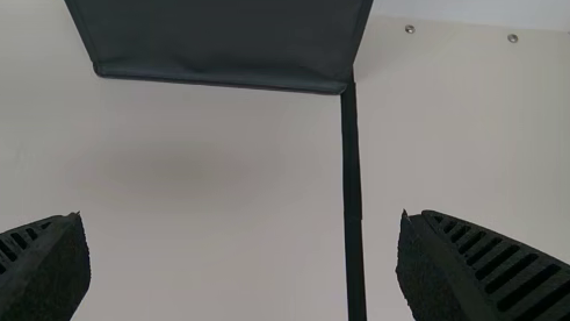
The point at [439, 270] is 34.6 cm above the table.
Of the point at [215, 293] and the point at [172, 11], the point at [172, 11] is higher.
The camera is 43.2 cm above the table.
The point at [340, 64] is 4.5 cm above the table.
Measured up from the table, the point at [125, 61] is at 2.4 cm.
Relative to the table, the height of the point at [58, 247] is 33.4 cm.
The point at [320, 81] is 1.5 cm above the table.
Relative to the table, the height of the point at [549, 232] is 0.0 cm.
